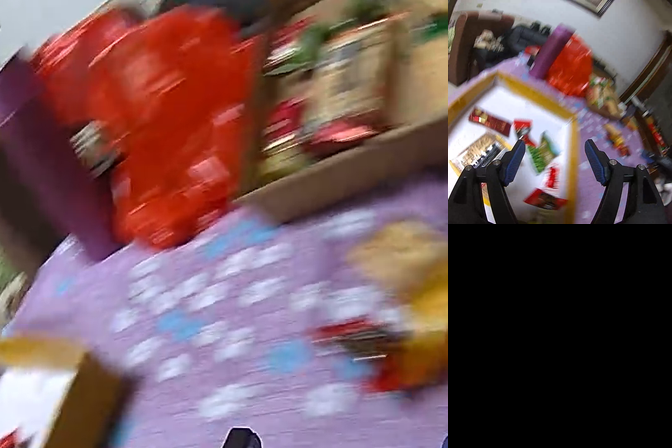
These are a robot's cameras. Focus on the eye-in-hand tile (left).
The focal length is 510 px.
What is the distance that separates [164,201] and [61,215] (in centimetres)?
12.3

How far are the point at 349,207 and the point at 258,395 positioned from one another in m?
0.135

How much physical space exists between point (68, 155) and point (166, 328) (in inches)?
8.26

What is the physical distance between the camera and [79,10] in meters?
2.019

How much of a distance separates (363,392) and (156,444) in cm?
13.4

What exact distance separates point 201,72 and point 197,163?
0.077 m

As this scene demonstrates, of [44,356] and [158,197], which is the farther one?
[158,197]

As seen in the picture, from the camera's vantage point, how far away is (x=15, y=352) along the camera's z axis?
42.0 centimetres

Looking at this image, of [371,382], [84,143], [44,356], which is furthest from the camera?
[84,143]

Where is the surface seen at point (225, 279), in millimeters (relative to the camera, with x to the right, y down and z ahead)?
(1, 38, 356)

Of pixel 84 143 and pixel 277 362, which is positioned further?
pixel 84 143

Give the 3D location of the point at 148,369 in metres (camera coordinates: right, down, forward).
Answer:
(-0.055, 0.098, 0.340)

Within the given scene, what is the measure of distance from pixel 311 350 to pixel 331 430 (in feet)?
0.169

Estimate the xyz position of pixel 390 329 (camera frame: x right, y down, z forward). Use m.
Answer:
(0.082, 0.052, 0.239)

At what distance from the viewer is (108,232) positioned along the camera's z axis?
0.500 m

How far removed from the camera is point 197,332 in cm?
33.5

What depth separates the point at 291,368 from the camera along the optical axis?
262 millimetres

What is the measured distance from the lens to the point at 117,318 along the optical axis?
16.21 inches

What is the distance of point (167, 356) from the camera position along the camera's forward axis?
33.6cm

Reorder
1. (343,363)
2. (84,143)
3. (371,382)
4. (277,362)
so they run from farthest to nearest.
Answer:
(84,143)
(277,362)
(343,363)
(371,382)

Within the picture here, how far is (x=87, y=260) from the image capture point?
51.8 cm

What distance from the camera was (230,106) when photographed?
1.323 ft
